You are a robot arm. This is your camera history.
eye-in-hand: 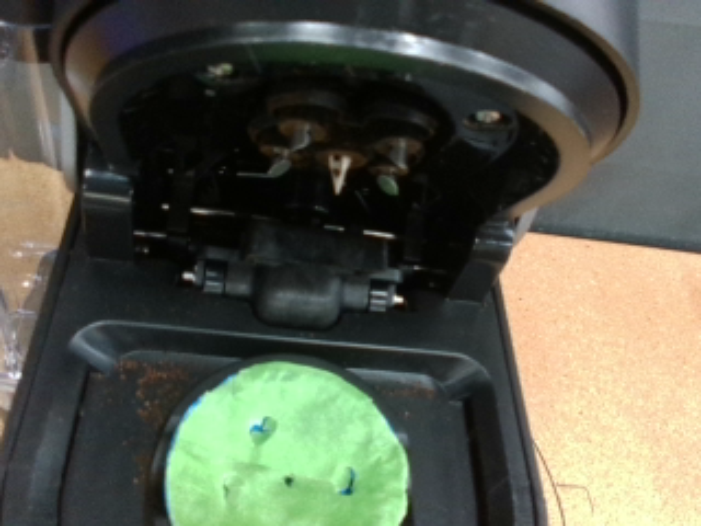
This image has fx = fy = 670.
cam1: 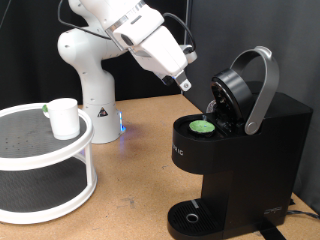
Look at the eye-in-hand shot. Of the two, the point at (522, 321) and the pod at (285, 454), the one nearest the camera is the pod at (285, 454).
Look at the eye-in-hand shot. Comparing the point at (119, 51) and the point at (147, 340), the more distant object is the point at (147, 340).
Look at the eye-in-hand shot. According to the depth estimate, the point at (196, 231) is 0.182 m from the camera.
